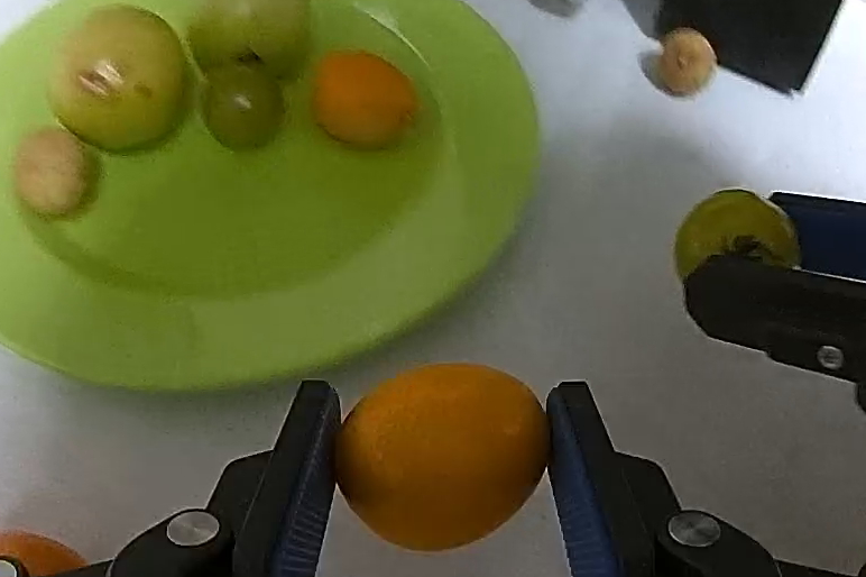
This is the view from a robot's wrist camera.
the depth move for the small tan fruit at (684, 61) to reach the green plate at (272, 294), relative to the camera, is closer
Given the location of the small tan fruit at (684, 61), the move that brings the orange at (361, 98) there in camera terms is 5.1 in to the right, 1.1 in up and 2.2 in forward.
Moving the small tan fruit at (684, 61) over to the green plate at (272, 294) requires a horizontal shift in the frame to the left.
Looking at the image, the small tan fruit at (684, 61) is positioned relative to the green plate at (272, 294) in this vertical direction: up.
